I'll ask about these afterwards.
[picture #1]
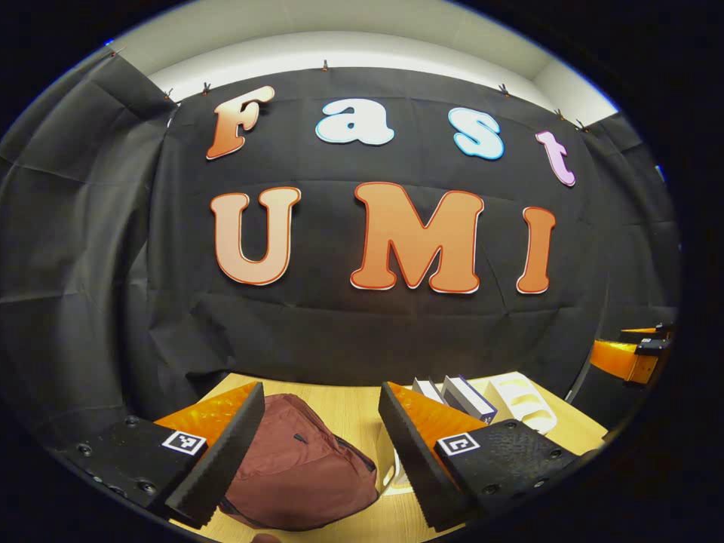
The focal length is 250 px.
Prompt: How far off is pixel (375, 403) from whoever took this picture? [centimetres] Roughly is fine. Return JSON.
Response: {"estimate_cm": 66}

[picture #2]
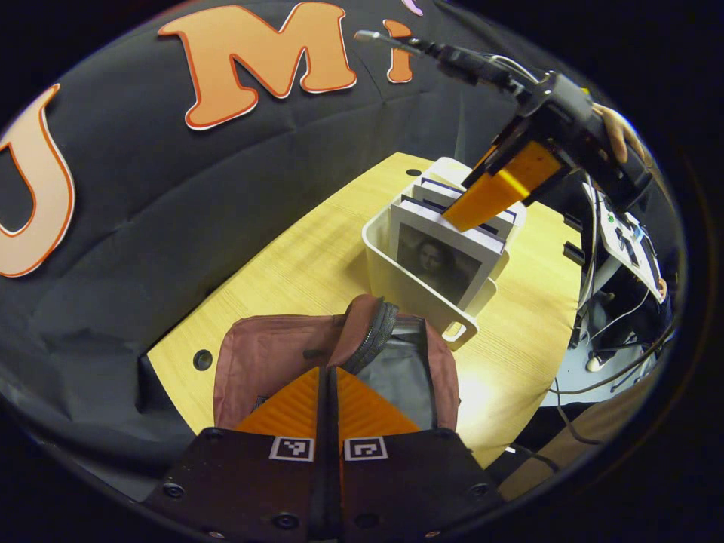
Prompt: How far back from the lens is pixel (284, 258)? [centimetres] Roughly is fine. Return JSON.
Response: {"estimate_cm": 59}

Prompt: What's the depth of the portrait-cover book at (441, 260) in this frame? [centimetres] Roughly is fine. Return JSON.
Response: {"estimate_cm": 35}

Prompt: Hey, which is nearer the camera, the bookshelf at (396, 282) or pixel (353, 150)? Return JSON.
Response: {"estimate": "bookshelf at (396, 282)"}

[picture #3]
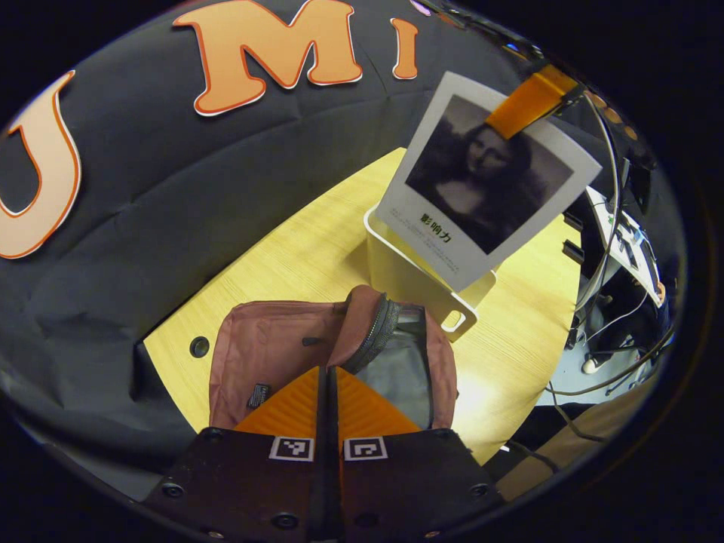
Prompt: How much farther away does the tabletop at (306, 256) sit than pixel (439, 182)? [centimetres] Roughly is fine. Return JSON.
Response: {"estimate_cm": 35}

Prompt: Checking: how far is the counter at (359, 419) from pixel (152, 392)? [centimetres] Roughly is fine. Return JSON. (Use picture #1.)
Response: {"estimate_cm": 67}

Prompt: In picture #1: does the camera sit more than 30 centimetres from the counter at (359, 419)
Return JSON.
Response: {"estimate": true}

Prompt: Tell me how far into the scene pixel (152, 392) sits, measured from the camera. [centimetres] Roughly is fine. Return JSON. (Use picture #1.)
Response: {"estimate_cm": 46}

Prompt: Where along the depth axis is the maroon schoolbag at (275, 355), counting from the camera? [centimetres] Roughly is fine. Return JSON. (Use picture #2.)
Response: {"estimate_cm": 35}

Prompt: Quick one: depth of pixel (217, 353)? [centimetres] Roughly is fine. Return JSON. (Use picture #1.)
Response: {"estimate_cm": 67}

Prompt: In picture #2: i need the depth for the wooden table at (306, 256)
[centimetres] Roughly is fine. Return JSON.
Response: {"estimate_cm": 60}

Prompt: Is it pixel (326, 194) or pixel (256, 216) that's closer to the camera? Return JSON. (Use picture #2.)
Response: {"estimate": "pixel (256, 216)"}

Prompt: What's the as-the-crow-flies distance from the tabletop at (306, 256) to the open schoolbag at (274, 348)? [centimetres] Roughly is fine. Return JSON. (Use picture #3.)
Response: {"estimate_cm": 29}

